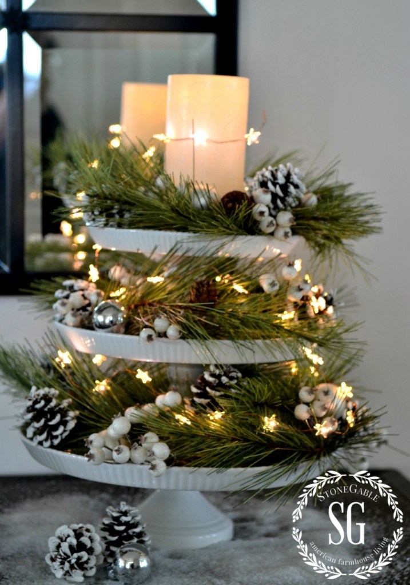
- the frosted pine cone near (122, 529) how wide
(in centimeters)
= 5
- Tell me the width of the tiered cake stand near (177, 484) in the real world. (in centimeters)
= 28
- the white pillar candle near (209, 129), width
(in centimeters)
= 8
- Can you measure the white ceramic stand near (169, 495) to the tiered cake stand near (177, 484)? (in centimeters)
= 11
